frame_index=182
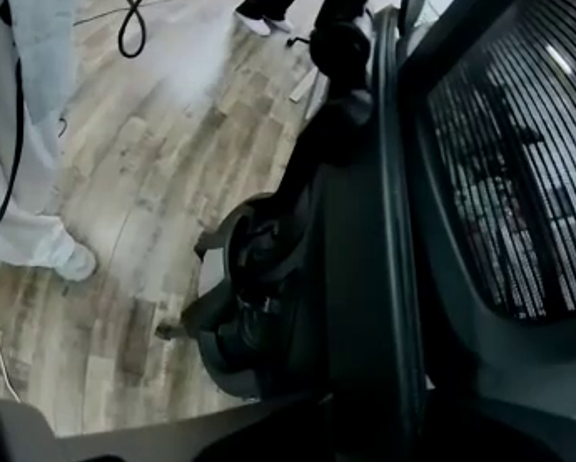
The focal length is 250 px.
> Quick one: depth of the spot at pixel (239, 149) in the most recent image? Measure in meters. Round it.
1.3 m
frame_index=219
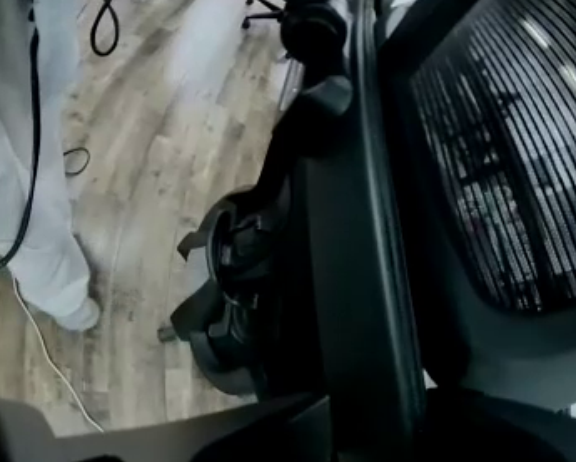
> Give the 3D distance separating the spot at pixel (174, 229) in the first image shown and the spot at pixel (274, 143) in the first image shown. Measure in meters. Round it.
0.7 m
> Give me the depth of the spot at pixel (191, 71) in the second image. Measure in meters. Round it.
1.3 m
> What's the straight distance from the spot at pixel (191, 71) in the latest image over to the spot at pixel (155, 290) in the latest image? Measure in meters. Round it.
1.1 m
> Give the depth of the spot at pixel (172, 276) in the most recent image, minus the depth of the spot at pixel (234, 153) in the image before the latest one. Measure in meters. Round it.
-0.3 m
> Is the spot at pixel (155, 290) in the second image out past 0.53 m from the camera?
yes
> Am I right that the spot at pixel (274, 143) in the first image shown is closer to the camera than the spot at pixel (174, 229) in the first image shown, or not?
no
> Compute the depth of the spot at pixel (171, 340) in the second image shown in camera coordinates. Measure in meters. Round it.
0.9 m
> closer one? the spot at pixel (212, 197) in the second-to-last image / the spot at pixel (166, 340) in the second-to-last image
the spot at pixel (166, 340) in the second-to-last image
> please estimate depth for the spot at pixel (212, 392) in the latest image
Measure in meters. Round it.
0.9 m
